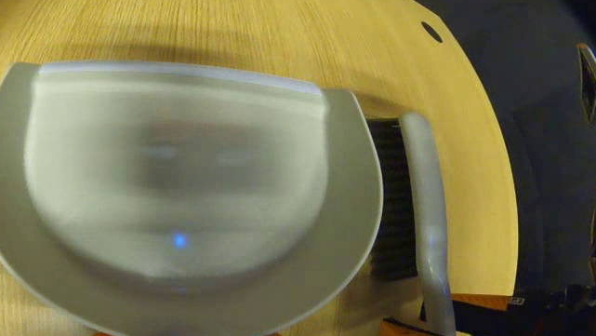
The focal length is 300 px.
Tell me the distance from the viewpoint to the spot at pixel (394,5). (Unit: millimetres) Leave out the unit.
373

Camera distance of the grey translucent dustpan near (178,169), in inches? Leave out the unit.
5.6

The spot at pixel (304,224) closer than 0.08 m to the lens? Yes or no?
No.

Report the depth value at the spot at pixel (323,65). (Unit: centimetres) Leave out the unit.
24.2

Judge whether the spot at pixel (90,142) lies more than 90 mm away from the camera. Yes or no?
Yes.

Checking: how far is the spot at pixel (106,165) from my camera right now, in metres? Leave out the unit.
0.124

